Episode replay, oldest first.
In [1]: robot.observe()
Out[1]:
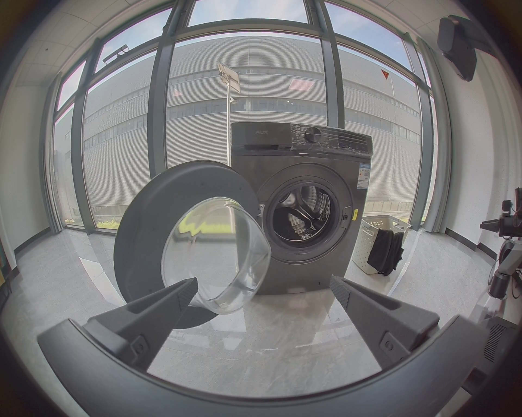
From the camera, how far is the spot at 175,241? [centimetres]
Approx. 24.4 cm

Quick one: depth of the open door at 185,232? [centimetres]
Approx. 25.8 cm

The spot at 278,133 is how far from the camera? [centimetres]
Approx. 46.1 cm

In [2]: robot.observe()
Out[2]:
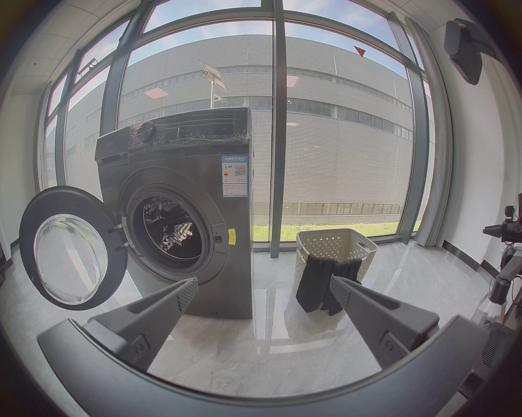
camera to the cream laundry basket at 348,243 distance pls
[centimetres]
Approx. 75.8 cm

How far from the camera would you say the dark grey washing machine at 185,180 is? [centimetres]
Approx. 36.2 cm

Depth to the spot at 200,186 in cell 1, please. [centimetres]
Approx. 27.8 cm

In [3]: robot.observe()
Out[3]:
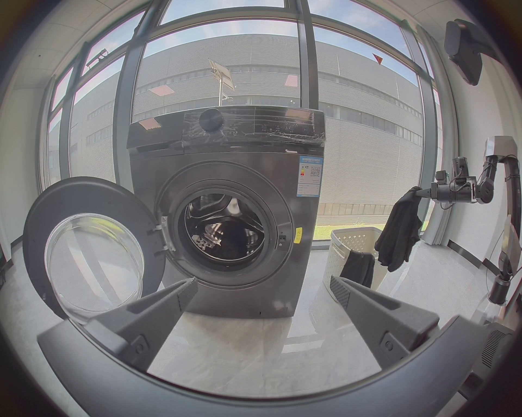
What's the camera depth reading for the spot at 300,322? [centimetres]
Approx. 55.6 cm

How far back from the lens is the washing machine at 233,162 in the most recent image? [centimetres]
Approx. 35.1 cm

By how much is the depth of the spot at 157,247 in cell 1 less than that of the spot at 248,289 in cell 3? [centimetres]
27.9 cm

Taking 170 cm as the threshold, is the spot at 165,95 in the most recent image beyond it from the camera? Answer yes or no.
No

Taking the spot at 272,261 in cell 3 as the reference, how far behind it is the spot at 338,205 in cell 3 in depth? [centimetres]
Approx. 64.9 cm

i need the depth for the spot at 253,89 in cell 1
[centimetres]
Approx. 92.2 cm

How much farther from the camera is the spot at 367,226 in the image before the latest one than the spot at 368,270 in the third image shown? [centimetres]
69.4 cm

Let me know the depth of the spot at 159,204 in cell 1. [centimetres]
Approx. 20.9 cm

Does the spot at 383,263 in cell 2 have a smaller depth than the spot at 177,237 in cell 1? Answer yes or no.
No

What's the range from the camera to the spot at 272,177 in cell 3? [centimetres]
Approx. 36.6 cm

